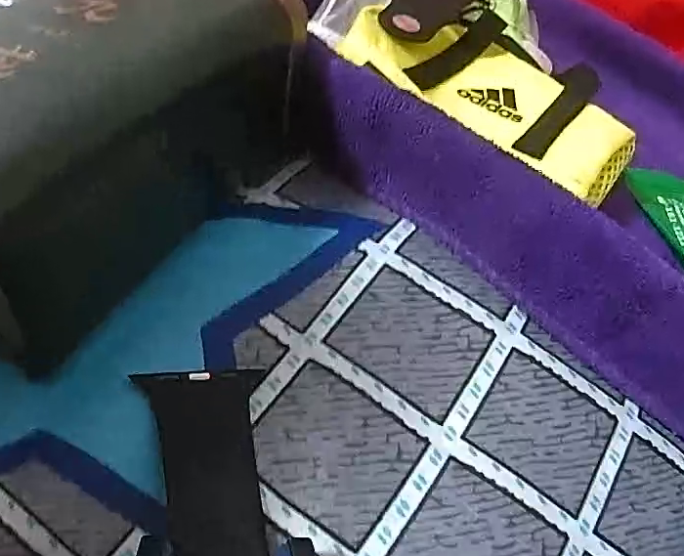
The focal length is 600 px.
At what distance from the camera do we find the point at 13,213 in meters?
0.101

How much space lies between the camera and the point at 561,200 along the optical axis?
153mm

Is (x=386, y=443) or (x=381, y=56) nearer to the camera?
(x=386, y=443)

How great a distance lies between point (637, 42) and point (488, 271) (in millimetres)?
213

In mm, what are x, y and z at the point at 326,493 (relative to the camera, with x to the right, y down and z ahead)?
(-3, 48, 127)

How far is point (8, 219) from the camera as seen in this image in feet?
0.328

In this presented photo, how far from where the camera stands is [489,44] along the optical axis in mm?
229

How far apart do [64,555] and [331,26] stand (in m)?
0.227

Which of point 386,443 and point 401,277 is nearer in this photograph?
point 386,443

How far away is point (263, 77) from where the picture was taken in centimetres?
16.2

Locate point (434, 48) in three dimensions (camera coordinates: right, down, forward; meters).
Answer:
(0.038, -0.090, 0.221)

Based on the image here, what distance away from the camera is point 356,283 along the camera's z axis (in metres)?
0.168

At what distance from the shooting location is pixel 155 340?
0.146 metres

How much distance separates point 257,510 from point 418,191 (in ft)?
0.343

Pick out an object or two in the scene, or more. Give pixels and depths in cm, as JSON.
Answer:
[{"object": "checked bed", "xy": [457, 362], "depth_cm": 15.7}, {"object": "blue star mat", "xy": [56, 413], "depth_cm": 12.8}]

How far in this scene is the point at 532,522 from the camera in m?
0.131

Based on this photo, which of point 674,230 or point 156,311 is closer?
point 156,311

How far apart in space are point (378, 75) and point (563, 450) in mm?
126
